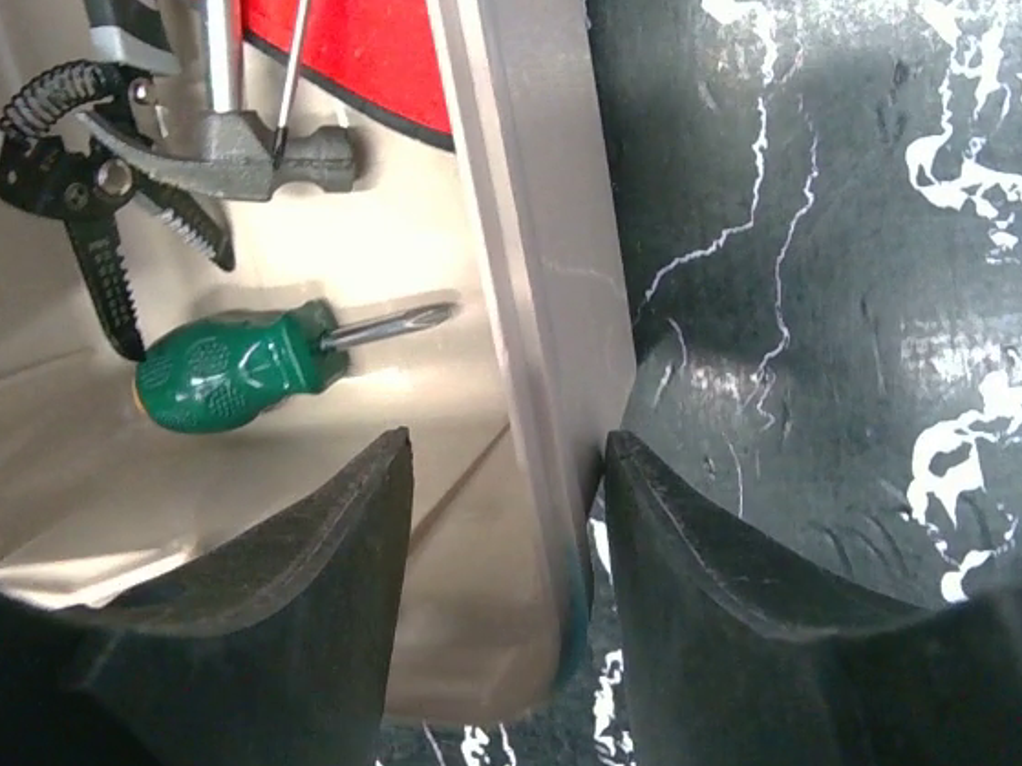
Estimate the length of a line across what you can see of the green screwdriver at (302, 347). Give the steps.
True span ≈ 9.4 cm
Endpoints: (135, 398), (452, 303)
Span in pixels = √((452 - 135)² + (398 - 303)²) = 331 px
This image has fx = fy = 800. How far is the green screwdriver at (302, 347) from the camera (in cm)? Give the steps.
Distance from the camera = focal length × true span / span in pixels = 800 × 9.4 / 331 = 22.7 cm
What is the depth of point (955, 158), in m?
0.17
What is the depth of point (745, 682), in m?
0.06
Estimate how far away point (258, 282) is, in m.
0.24
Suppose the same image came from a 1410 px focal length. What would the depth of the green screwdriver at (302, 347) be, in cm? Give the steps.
Distance from the camera = focal length × true span / span in pixels = 1410 × 9.4 / 331 = 40.0 cm
